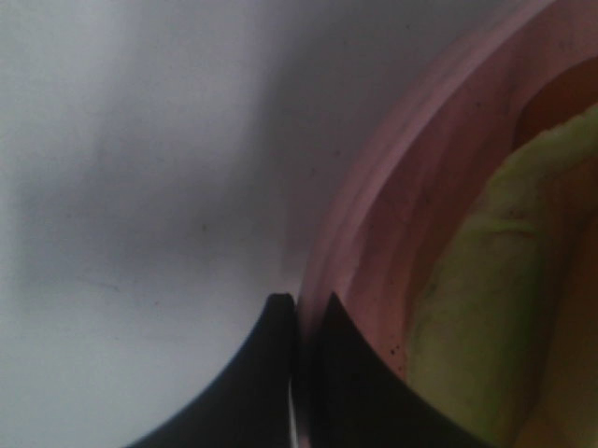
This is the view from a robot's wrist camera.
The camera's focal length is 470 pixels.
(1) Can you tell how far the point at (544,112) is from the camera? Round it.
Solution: about 12 centimeters
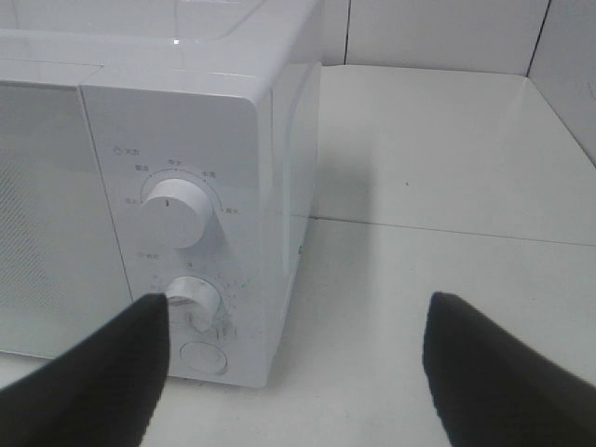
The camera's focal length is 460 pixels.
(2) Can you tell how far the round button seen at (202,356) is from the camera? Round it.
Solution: about 35 centimeters
